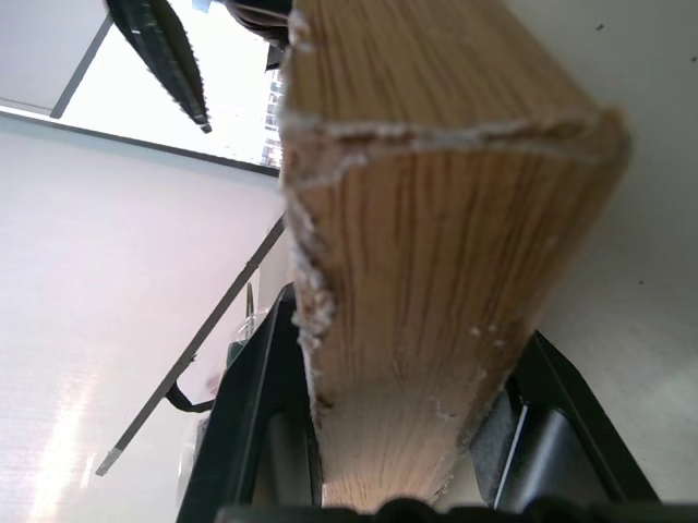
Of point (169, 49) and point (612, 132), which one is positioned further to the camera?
point (169, 49)

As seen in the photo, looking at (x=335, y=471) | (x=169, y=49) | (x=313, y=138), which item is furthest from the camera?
(x=169, y=49)

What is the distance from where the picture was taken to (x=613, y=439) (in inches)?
2.43

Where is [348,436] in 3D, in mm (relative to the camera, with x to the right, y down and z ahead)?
(0, 29, 72)

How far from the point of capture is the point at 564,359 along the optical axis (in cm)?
7.3

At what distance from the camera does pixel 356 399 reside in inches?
2.54

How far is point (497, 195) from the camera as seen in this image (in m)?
0.056

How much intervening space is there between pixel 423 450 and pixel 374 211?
0.047 m

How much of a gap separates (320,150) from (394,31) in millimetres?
24

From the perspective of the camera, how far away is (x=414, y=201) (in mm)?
56

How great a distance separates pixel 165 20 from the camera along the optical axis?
0.446ft

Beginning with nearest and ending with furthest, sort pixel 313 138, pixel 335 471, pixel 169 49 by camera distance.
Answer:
pixel 313 138, pixel 335 471, pixel 169 49

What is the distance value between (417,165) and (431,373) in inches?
1.17

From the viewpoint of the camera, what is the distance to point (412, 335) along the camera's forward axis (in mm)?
60

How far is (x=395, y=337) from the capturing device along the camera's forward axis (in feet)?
0.198

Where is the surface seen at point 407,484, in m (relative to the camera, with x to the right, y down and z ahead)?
(0.012, 0.047, 0.091)

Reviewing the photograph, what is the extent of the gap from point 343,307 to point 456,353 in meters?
0.017

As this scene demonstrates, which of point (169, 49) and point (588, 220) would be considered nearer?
point (588, 220)

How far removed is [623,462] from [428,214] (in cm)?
4.5

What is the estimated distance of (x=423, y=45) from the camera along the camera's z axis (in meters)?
0.060

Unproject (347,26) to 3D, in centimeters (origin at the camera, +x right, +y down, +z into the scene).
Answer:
(0.0, -3.4, 6.1)

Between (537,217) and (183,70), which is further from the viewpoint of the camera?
(183,70)
